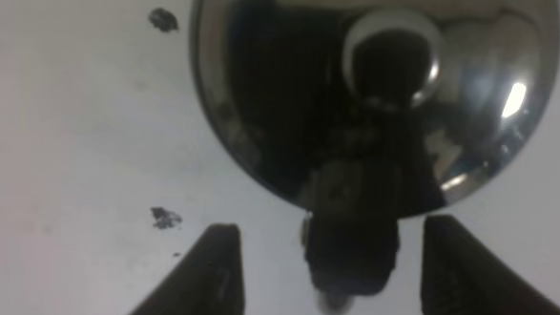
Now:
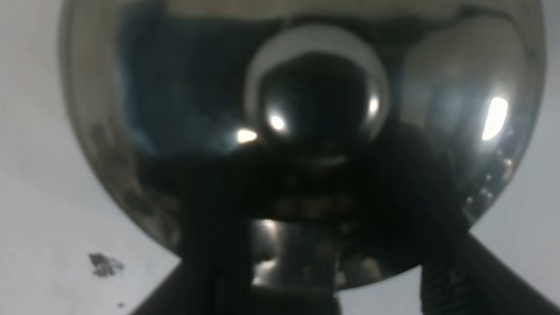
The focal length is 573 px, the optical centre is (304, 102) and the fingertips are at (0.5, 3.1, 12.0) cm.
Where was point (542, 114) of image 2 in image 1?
[551, 101]
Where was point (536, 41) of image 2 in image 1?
[553, 41]
